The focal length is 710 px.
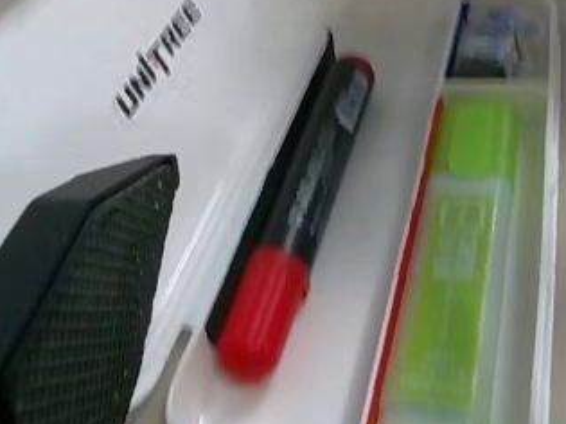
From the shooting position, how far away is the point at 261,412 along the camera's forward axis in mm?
192

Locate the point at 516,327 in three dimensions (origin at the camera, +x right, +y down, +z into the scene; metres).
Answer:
(0.064, 0.032, 0.192)

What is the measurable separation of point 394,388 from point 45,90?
0.120 m

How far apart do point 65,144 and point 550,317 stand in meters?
0.139

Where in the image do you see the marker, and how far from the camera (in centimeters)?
(297,220), 21.7 centimeters

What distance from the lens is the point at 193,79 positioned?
0.763 feet

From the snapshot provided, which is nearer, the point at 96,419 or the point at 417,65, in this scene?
the point at 96,419

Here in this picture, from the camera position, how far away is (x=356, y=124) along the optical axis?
250 millimetres

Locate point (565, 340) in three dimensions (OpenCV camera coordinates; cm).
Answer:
(7.6, 3.5, 18.8)

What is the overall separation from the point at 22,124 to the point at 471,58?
0.519 feet

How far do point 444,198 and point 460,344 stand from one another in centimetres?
5.1

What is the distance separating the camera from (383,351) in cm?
19.0

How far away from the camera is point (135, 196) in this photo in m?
0.088

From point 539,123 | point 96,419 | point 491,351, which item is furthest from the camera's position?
point 539,123

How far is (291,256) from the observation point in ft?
0.686

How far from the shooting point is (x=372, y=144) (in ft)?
0.820

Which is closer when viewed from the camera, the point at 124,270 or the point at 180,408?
the point at 124,270

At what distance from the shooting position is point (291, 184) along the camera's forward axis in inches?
8.89
